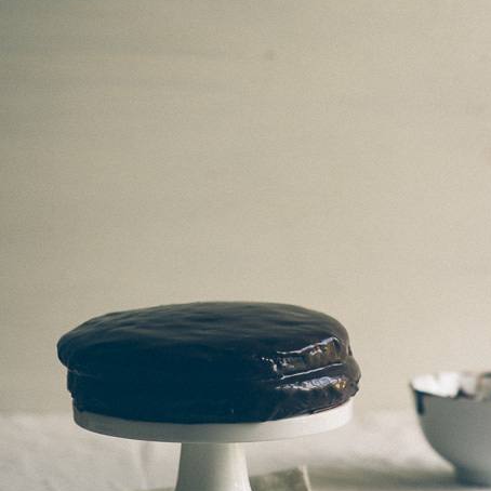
The chocolate cake is how far from the camera, in centimeters?
97.1

What is the longest measurement of the cake stand top plate, in centimeters?
18.5

the depth at the cake stand top plate, in centimeters?
97.5

